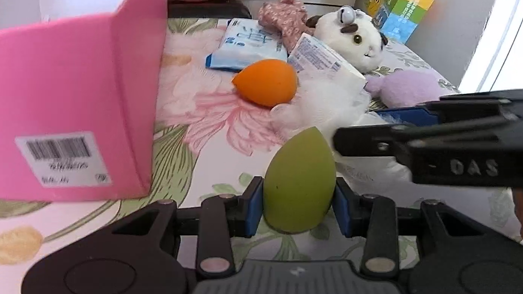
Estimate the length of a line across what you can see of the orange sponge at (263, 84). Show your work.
True size ≈ 5.3 cm
Edges: (237, 94), (296, 73)
Size in the image = √((296 − 237)² + (94 − 73)²) = 63 px
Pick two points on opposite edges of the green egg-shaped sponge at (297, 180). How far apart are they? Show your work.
True size ≈ 3.4 cm
Edges: (263, 180), (335, 180)
Size in the image = 335 − 263 = 72 px
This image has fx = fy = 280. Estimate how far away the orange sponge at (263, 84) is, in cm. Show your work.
Depth = focal length × true size / size in the image = 280 × 5.3 / 63 = 23.6 cm
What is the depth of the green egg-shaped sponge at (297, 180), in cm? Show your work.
Depth = focal length × true size / size in the image = 280 × 3.4 / 72 = 13.2 cm
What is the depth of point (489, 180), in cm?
8.9
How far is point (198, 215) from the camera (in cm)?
9.3
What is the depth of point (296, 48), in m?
0.281
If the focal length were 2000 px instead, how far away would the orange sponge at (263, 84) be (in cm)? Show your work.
Depth = focal length × true size / size in the image = 2000 × 5.3 / 63 = 168.3 cm
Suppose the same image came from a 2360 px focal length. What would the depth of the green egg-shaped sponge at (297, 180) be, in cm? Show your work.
Depth = focal length × true size / size in the image = 2360 × 3.4 / 72 = 111.4 cm
